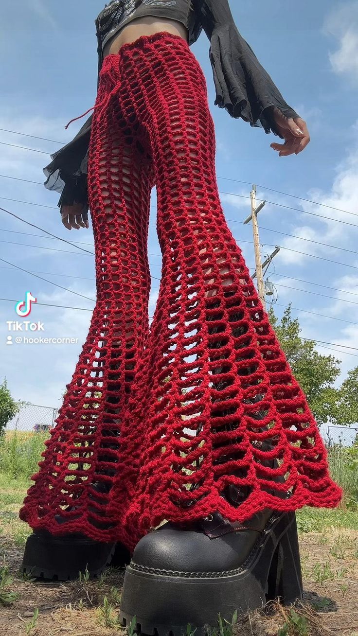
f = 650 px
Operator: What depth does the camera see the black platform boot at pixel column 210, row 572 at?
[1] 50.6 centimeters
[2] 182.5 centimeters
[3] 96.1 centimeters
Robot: [3]
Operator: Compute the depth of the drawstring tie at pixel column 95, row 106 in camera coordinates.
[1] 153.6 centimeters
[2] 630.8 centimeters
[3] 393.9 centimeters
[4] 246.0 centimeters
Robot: [1]
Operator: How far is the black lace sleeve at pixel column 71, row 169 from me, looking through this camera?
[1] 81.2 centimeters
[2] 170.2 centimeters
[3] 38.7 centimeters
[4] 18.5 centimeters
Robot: [2]
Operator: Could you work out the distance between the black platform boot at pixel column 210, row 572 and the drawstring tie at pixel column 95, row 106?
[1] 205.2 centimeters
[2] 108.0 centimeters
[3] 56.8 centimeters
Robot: [2]
